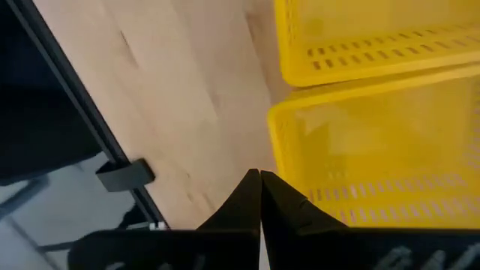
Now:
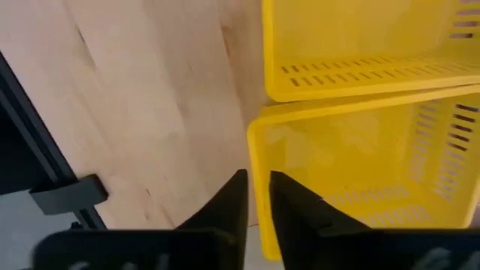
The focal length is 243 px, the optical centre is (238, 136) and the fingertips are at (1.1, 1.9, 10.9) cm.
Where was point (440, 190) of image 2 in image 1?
out of view
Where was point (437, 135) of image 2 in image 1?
out of view
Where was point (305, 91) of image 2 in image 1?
[325, 74]
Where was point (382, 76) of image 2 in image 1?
[418, 51]
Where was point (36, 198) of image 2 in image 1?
[100, 177]
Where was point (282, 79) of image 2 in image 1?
[302, 64]
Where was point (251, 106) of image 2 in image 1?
[279, 92]
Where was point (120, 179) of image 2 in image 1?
[163, 163]
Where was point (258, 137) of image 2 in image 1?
[278, 124]
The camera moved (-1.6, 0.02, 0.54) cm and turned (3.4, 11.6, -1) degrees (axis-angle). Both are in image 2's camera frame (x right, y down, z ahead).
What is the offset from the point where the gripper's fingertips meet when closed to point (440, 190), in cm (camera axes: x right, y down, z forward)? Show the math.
In image 1: out of view, so can't triangulate
Depth ≈ 18.4 cm
Right of the camera ≈ 15.5 cm
Down from the camera ≈ 4.2 cm
Offset = (right, down, depth) - fingertips = (15.5, 4.2, 18.4) - (1.1, 1.9, 10.9) = (14.4, 2.3, 7.5) cm
Would the fingertips close on that exact spot? no
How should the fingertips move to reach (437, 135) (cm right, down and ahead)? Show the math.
In image 1: out of view, so can't triangulate
Depth ≈ 18.3 cm
Right of the camera ≈ 15.2 cm
Down from the camera ≈ -0.1 cm
Offset = (right, down, depth) - fingertips = (15.2, -0.1, 18.3) - (1.1, 1.9, 10.9) = (14.1, -2.0, 7.4) cm
Would the fingertips close on that exact spot? no
